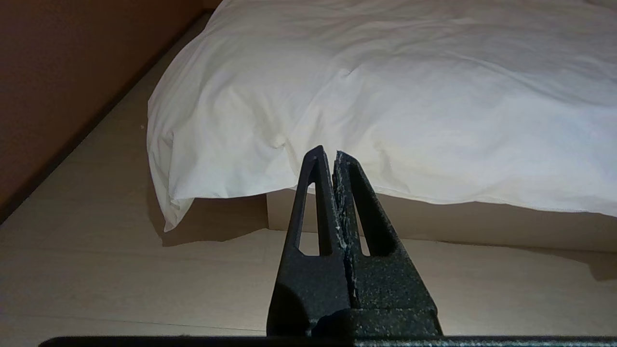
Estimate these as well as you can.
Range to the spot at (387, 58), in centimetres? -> 65.4cm or so.
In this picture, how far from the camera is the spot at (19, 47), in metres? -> Maybe 1.016m.
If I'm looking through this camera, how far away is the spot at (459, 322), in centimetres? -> Maybe 83.4cm.
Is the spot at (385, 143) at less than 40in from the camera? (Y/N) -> Y.
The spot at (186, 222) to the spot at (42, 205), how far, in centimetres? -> Somewhere around 50.8cm.
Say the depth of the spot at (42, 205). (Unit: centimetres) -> I'd say 105.1cm.
